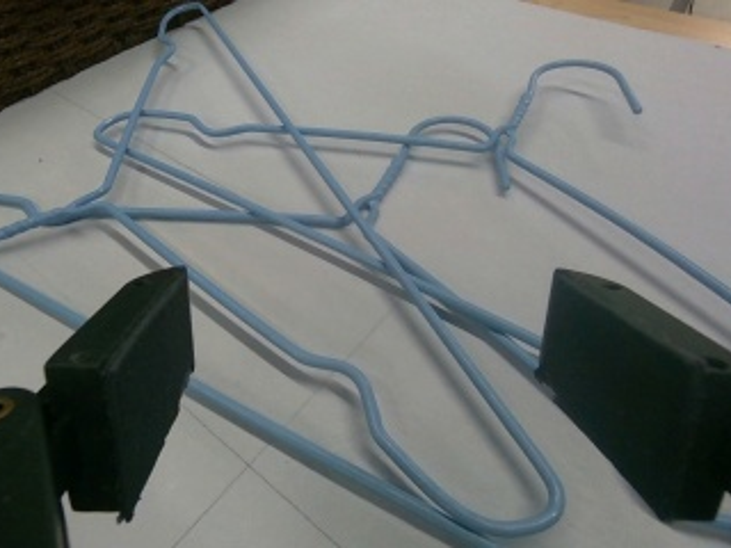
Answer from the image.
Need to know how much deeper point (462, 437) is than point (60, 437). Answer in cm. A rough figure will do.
11 cm
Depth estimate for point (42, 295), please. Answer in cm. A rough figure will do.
20 cm
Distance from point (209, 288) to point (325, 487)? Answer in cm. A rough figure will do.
9 cm
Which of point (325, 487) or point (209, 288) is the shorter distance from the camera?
point (325, 487)
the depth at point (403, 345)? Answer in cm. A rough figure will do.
19 cm
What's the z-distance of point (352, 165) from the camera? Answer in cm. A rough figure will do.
26 cm
